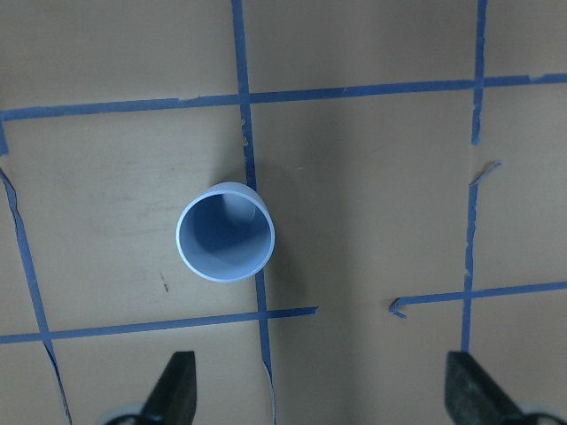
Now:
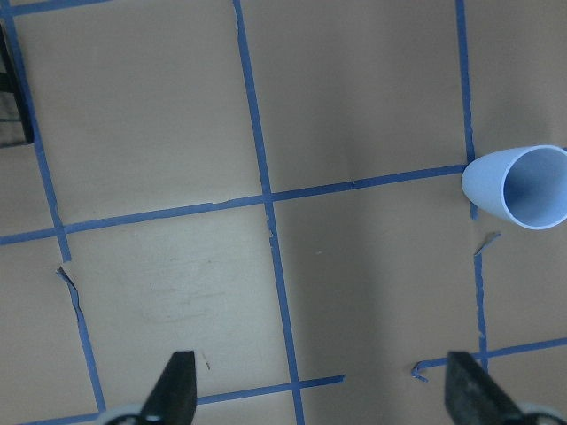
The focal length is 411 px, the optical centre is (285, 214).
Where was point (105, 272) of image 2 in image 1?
[50, 171]
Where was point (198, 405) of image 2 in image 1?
[154, 331]
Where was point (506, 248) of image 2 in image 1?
[505, 180]
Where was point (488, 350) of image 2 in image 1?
[473, 290]
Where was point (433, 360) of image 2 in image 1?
[414, 297]
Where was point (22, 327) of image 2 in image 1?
out of view
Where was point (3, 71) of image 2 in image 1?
out of view
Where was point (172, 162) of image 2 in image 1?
[133, 44]
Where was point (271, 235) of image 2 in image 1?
[246, 144]
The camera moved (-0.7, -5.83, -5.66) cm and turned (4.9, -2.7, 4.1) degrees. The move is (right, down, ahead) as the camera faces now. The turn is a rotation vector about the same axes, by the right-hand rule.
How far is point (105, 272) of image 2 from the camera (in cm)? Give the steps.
In image 1: (50, 171)
Lens distortion: small
With the camera's turn undone = (50, 171) rotated by (-4.9, 2.7, -4.1) degrees = (75, 223)
Parallax in y = 223 - 272 = -49 px
Pixels from centre = 223 - 214 = 9 px
Depth = (focal length × move down - pixels from centre × move ahead) / parallax = (411 × (-5.83) - 9 × (-5.66)) / (-49) = (-2396.13 - (-50.94)) / (-49) = -2345.19 / (-49) = 47.9 cm
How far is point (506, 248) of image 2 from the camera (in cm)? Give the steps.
In image 1: (505, 180)
Lens distortion: small
With the camera's turn undone = (505, 180) rotated by (-4.9, 2.7, -4.1) degrees = (528, 198)
Parallax in y = 198 - 248 = -50 px
Pixels from centre = 198 - 214 = -16 px
Depth = (focal length × move down - pixels from centre × move ahead) / parallax = (411 × (-5.83) - (-16) × (-5.66)) / (-50) = (-2396.13 - 90.56) / (-50) = -2486.69 / (-50) = 49.7 cm
